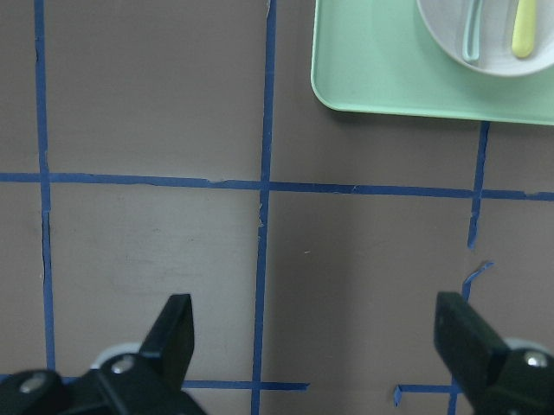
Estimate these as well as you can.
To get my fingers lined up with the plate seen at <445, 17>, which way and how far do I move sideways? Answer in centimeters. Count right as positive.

15.2

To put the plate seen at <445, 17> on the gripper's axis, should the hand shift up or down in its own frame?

up

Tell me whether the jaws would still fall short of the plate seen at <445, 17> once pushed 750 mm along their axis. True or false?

false

